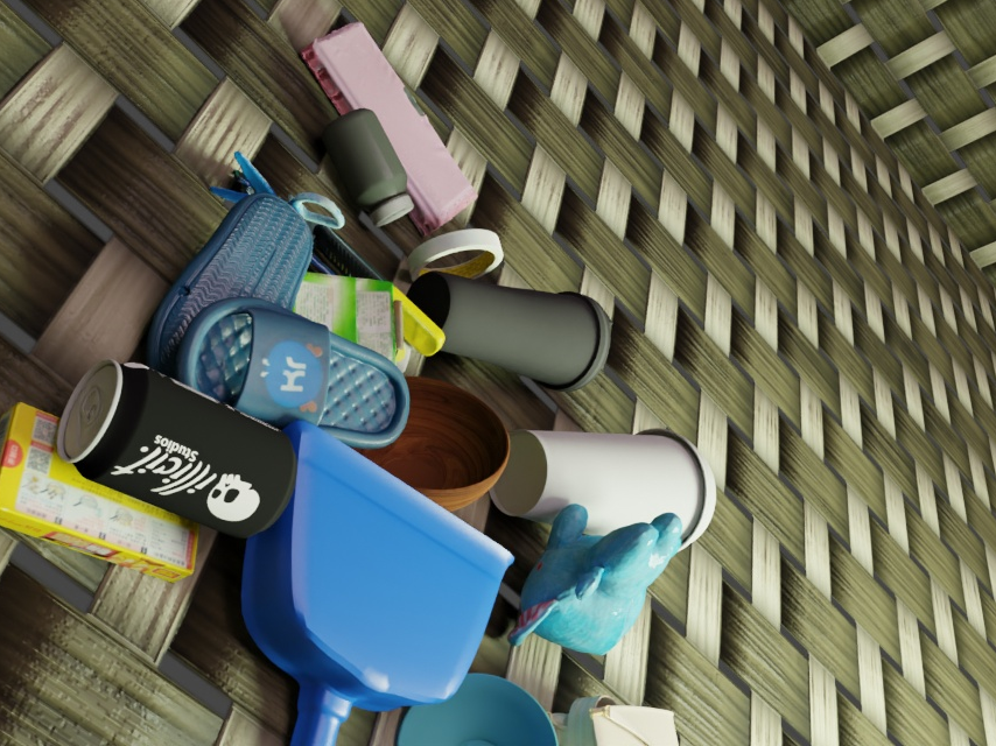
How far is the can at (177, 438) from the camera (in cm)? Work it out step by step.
Edge pixels: (69, 398), (289, 501)
Real span across the view: about 16.1 cm
Span in the image = sqrt((289 - 69)^2 + (501 - 398)^2) = 243 px
Focal length: about 1070 px
Distance from the camera = focal length * real span / span in the image = 1070 * 16.1 / 243 = 70.9 cm
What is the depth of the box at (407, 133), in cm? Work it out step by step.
Edge pixels: (326, 34), (453, 217)
Real span across the view: about 23.6 cm
Span in the image = sqrt((453 - 326)^2 + (217 - 34)^2) = 223 px
Distance from the camera = focal length * real span / span in the image = 1070 * 23.6 / 223 = 113.2 cm
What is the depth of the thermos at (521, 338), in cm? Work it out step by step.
Edge pixels: (407, 295), (612, 326)
Real span across the view: about 20.9 cm
Span in the image = sqrt((612 - 407)^2 + (326 - 295)^2) = 207 px
Distance from the camera = focal length * real span / span in the image = 1070 * 20.9 / 207 = 108.0 cm
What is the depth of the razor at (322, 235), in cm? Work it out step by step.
Edge pixels: (240, 169), (336, 274)
Real span across the view: about 12.7 cm
Span in the image = sqrt((336 - 240)^2 + (274 - 169)^2) = 142 px
Distance from the camera = focal length * real span / span in the image = 1070 * 12.7 / 142 = 95.7 cm
